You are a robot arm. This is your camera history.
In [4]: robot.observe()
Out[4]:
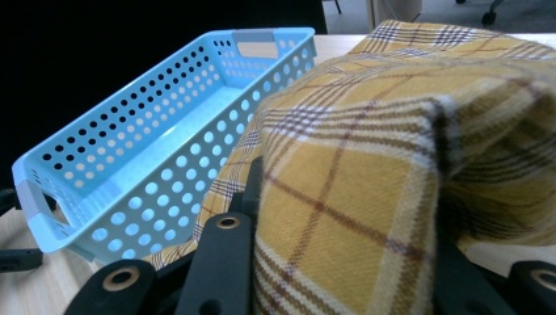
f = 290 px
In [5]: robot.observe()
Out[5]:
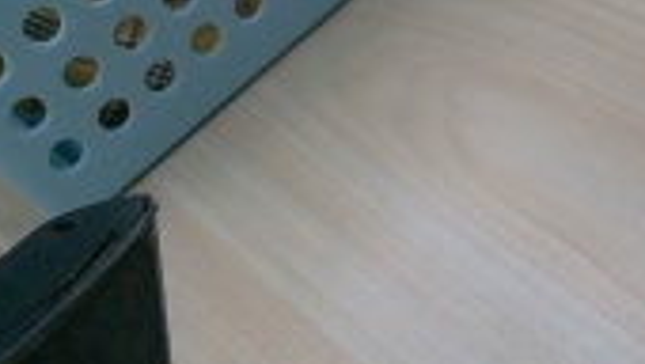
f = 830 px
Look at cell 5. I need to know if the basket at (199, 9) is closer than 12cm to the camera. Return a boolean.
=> false
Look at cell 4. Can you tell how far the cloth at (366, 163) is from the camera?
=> around 5.8cm
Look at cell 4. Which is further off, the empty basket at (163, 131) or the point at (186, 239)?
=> the empty basket at (163, 131)
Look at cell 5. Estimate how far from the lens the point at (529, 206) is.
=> around 18.3cm
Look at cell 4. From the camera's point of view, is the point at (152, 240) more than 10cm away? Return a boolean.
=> true
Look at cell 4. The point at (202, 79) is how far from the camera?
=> around 43.6cm
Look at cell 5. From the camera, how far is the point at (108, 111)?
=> around 21.7cm
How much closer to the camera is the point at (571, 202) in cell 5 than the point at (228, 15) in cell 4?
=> 116.3cm
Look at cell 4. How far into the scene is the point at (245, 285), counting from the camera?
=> around 6.0cm
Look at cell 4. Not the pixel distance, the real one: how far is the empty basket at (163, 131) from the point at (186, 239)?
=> around 21.0cm
